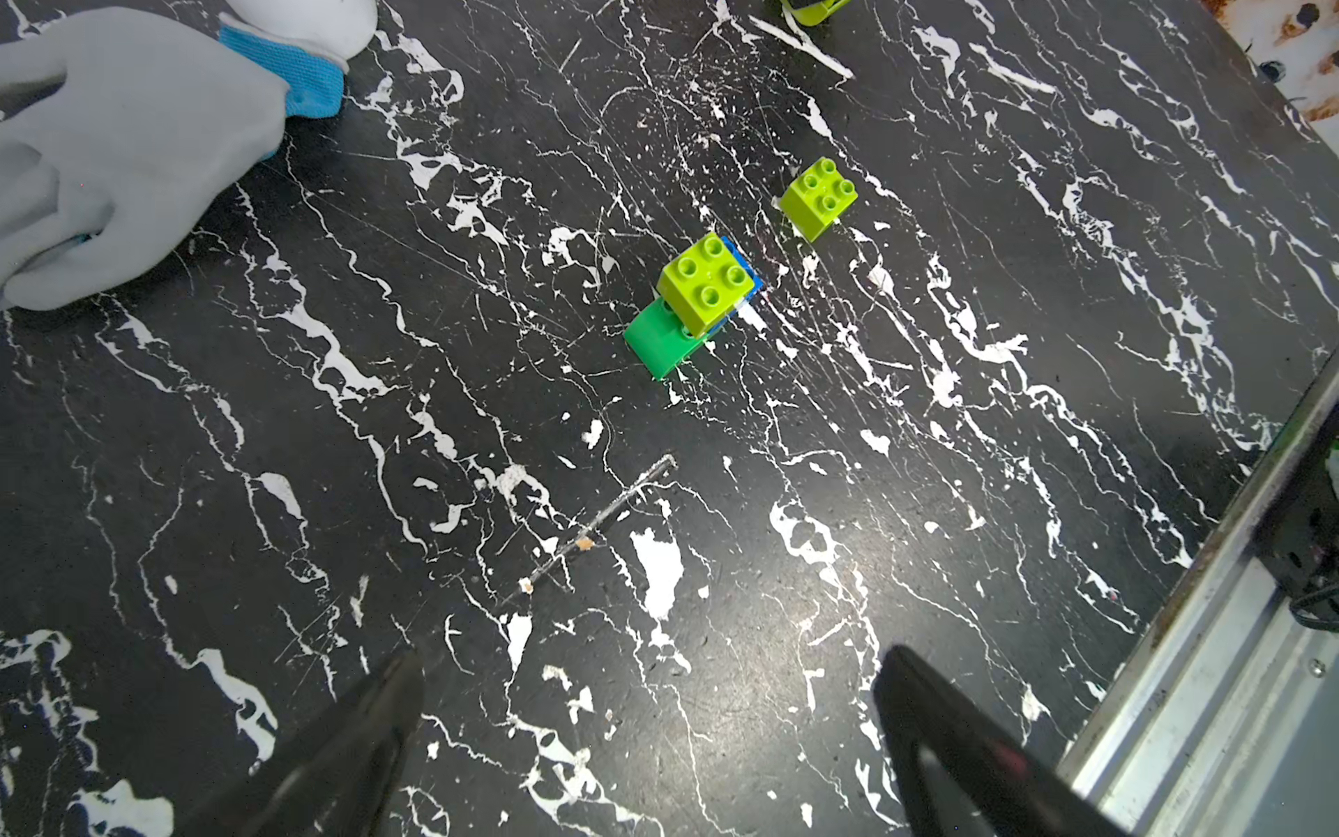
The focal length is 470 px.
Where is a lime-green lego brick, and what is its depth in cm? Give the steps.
Position in the image: (820, 193)
Endpoints: (797, 177), (836, 217)
Size in the image = √((836 - 797)² + (217 - 177)²) = 56 px
True size ≈ 3.1 cm
Depth = focal length × true size / size in the image = 470 × 3.1 / 56 = 26.0 cm
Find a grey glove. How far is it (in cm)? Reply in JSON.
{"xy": [160, 120], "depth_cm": 21.5}
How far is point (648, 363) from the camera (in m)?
0.256
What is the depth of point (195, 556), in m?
0.210
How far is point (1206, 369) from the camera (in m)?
0.323
